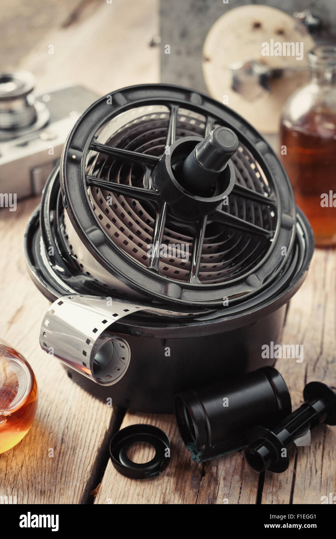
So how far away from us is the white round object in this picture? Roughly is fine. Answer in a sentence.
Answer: The image puts the white round object at a depth of 549mm.
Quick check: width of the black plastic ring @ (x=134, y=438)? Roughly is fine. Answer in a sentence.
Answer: The span of the black plastic ring @ (x=134, y=438) from edge to edge is 25mm.
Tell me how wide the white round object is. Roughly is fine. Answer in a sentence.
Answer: A gripper closing on the white round object needs an opening of about 77mm.
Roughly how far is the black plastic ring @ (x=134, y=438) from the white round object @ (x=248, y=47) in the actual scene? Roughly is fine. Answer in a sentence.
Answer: A string stretched from the black plastic ring @ (x=134, y=438) to the white round object @ (x=248, y=47) would measure 281mm.
